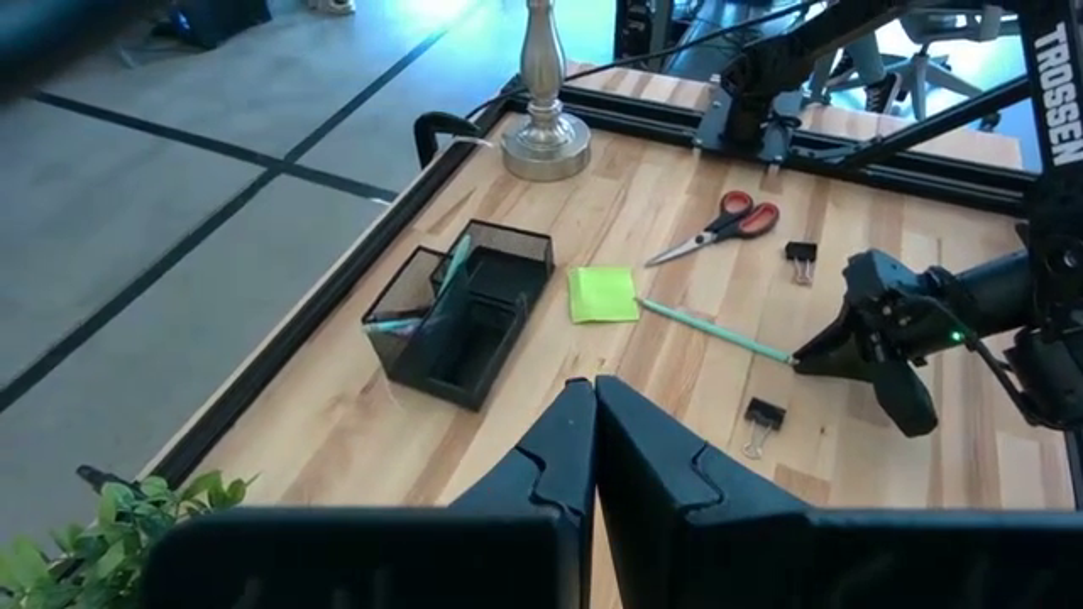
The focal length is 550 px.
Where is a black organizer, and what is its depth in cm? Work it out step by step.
Pixel: (445, 356)
Opposite edges: (399, 271), (519, 334)
Size in pixels = √((519 - 399)² + (334 - 271)²) = 136 px
Physical size ≈ 13.5 cm
Depth = focal length · physical size / size in pixels = 550 · 13.5 / 136 = 54.6 cm
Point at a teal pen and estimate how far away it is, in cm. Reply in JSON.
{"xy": [704, 327], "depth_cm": 58.7}
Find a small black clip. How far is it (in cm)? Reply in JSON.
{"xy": [799, 251], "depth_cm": 64.9}
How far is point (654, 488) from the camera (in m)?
0.07
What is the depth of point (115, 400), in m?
1.54
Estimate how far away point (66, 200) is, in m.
2.12
